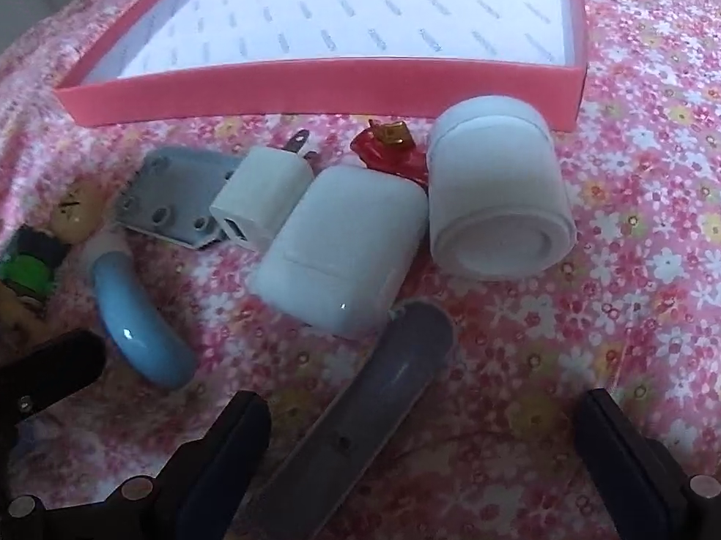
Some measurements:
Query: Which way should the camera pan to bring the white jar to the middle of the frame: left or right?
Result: Right.
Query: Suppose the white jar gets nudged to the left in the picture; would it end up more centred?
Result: Yes.
